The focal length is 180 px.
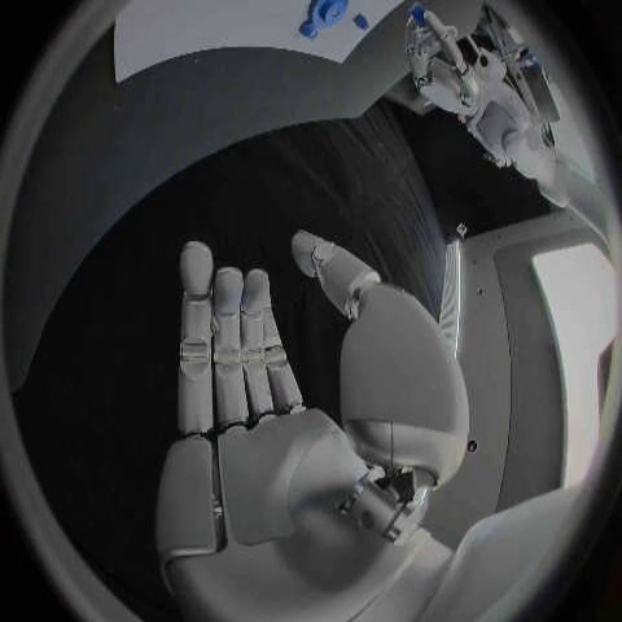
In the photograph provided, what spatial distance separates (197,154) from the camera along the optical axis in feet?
0.757

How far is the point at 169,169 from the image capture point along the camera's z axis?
199 mm

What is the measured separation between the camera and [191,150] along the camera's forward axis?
21.0 cm
